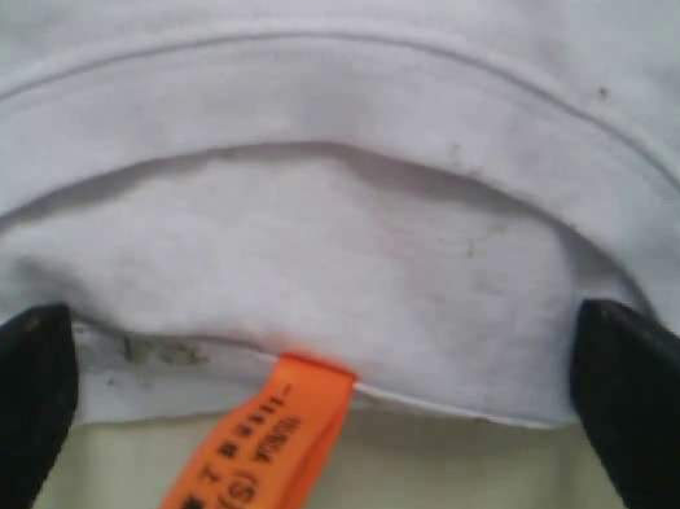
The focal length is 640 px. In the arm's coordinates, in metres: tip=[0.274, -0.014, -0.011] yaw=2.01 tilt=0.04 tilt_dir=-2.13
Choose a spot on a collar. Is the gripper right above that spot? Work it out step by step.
Collar: at (321, 245)
Spot straight below the gripper: (327, 348)
Offset right in the image ≈ -0.001 m
Offset up in the image ≈ 0.021 m
Image right, in the arm's axes = (cos(yaw), sin(yaw)) = (cos(2.01), sin(2.01)) = (-0.425, 0.905)
Image up, in the arm's axes = (-sin(yaw), cos(yaw)) = (-0.905, -0.425)
Move = offset right · image right + offset up · image up = -0.001 · (-0.425, 0.905) + 0.021 · (-0.905, -0.425) = (-0.019, -0.010) m
Goal = tip + move = (0.274, -0.014) + (-0.019, -0.010) = (0.255, -0.024) m
Length of the move = √((-0.019)² + (-0.010)²) = 0.021 m
Lined up (within 0.02 m)? 0.021 ≥ 0.02, so no
